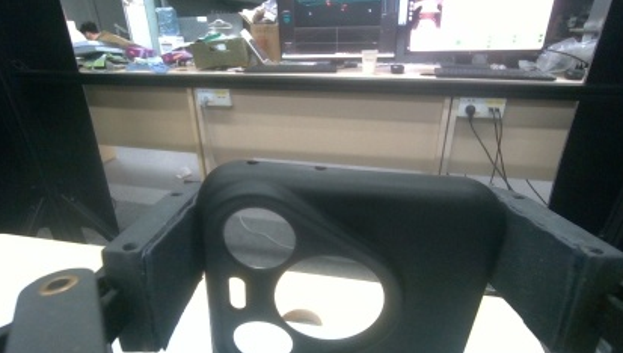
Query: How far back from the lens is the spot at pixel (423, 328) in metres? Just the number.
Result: 0.089
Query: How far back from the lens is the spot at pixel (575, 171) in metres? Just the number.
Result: 1.016
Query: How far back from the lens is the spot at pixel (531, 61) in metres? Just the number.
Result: 1.546
